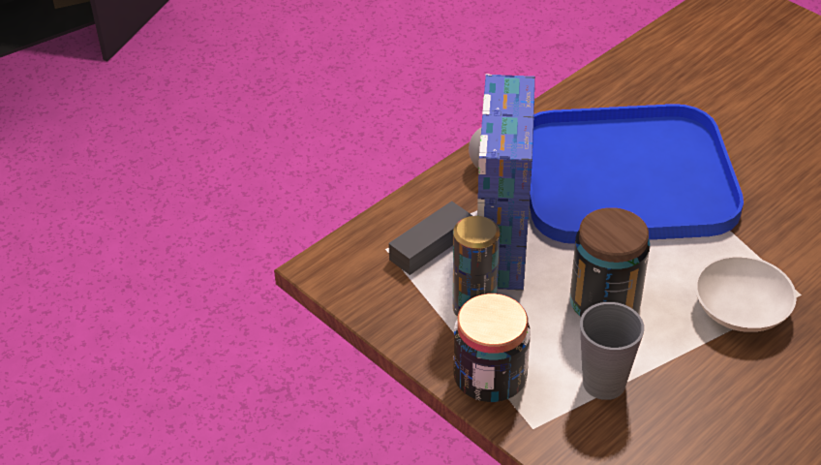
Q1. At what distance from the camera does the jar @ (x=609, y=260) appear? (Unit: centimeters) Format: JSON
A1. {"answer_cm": 148}

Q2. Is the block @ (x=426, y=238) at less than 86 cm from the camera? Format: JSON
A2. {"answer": false}

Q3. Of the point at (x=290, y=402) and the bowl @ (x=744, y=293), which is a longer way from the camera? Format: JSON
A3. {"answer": "point at (x=290, y=402)"}

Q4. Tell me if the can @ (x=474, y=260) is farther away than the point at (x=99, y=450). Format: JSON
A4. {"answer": false}

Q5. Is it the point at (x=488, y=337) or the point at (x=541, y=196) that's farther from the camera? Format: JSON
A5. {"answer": "point at (x=541, y=196)"}

